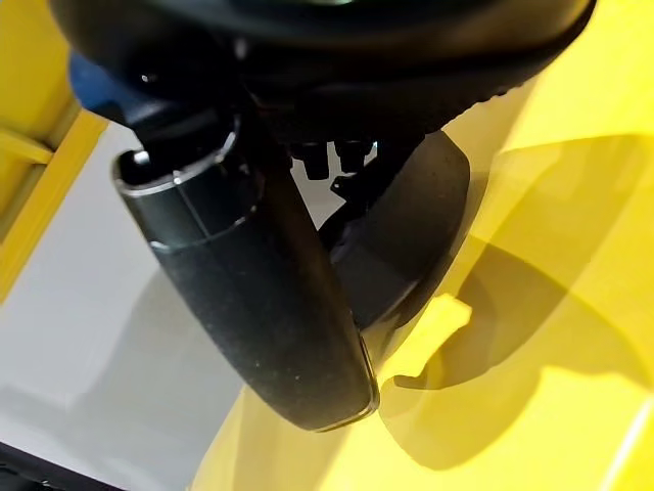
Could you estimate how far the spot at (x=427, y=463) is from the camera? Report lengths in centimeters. About 8.9 centimeters
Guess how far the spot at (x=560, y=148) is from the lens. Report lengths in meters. About 0.104 meters
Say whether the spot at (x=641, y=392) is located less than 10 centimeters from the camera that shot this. Yes
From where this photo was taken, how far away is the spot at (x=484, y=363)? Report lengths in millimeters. About 86 millimeters
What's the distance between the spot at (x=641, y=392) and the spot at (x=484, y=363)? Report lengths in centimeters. About 3.4 centimeters
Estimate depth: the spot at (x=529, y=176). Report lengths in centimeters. About 11.0 centimeters
